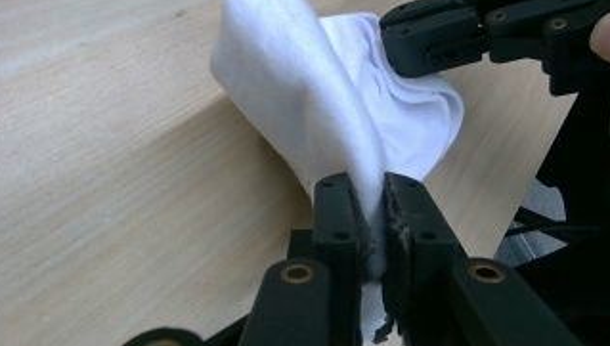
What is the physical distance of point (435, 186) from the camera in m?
0.228

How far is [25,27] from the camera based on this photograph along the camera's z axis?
13.3cm

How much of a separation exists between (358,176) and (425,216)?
2.3 centimetres

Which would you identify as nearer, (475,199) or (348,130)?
(348,130)

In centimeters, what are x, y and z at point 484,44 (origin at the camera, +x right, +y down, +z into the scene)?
(7.4, -5.3, 16.7)

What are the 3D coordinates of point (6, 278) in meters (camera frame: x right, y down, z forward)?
(-0.081, 0.029, 0.117)

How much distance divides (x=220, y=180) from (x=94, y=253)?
48 mm

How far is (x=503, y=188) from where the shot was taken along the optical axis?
0.267 meters

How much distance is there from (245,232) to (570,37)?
0.456ft

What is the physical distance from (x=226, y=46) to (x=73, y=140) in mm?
61

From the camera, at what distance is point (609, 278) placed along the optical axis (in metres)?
0.385

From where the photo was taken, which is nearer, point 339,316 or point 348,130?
point 339,316

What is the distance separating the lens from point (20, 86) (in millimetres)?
129

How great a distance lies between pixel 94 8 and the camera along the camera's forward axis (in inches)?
5.74

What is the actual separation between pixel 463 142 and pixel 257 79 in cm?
18.2

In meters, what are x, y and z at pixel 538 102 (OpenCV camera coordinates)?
(0.189, -0.057, 0.324)

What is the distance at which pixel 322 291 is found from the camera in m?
0.064

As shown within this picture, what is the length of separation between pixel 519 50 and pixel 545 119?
20.1cm

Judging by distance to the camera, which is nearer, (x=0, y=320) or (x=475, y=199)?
(x=0, y=320)

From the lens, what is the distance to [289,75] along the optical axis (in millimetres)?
99

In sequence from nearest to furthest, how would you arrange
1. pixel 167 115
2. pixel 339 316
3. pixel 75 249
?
pixel 339 316
pixel 75 249
pixel 167 115

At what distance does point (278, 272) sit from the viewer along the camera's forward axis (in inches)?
2.73

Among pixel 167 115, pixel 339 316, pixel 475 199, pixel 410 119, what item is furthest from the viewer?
pixel 475 199
